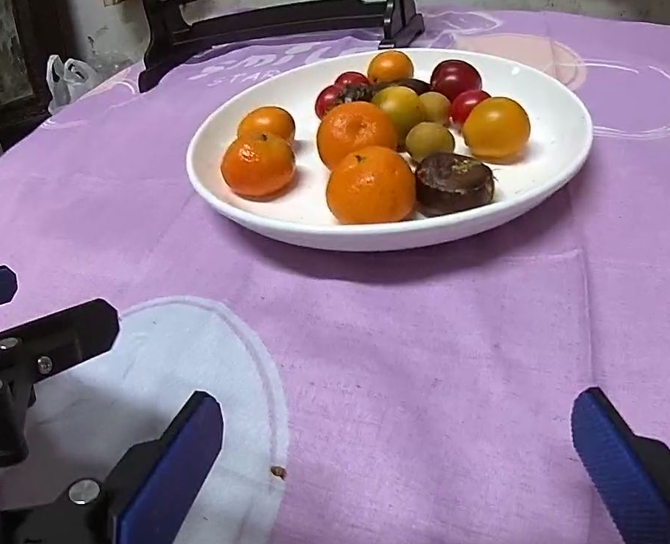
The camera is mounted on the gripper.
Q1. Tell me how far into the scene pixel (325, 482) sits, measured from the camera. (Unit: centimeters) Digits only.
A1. 14.6

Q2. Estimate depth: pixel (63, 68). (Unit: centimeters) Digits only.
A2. 112.9

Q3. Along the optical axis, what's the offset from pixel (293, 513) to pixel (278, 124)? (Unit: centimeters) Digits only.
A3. 14.7

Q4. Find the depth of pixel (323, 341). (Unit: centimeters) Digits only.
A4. 19.1

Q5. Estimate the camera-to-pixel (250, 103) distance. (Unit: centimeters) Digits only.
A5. 33.7

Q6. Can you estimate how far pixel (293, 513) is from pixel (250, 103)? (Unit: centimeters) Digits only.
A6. 29.5

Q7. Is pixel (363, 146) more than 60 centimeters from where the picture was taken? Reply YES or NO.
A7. NO

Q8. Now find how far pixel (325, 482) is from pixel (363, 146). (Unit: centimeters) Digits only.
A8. 17.1

